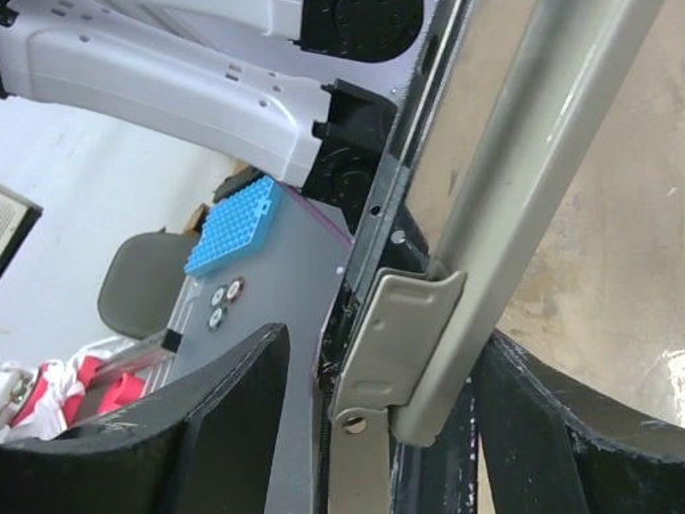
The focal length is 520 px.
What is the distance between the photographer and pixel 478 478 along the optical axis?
0.313 metres

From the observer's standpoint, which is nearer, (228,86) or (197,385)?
(197,385)

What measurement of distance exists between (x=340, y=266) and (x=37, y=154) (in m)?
2.234

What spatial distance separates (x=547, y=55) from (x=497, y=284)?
0.157 feet

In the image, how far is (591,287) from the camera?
32.0 cm

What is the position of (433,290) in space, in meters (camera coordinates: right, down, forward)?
(0.020, 0.007, 0.113)

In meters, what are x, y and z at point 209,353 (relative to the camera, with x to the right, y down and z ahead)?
(-0.171, 0.125, 0.685)

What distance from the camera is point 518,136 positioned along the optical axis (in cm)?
10.6

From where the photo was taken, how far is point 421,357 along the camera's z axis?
0.121 meters

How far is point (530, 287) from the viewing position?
1.174 ft

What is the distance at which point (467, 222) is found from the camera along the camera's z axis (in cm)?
11.4

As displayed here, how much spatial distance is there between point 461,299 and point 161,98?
0.278m

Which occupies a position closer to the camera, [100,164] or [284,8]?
[284,8]

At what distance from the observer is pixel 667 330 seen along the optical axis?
0.272m

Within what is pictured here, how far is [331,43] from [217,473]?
252 millimetres

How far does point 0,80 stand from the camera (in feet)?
1.068

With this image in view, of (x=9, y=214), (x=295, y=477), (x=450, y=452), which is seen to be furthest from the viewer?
(x=9, y=214)

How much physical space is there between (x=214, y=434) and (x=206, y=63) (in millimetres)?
305

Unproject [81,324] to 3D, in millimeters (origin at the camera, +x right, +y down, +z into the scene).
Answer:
(-1013, 265, 2096)

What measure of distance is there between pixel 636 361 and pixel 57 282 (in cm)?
225.7

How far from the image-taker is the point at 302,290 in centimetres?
59.1

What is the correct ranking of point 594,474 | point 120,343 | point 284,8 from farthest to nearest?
point 120,343
point 284,8
point 594,474

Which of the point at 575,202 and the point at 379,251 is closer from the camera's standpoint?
the point at 379,251
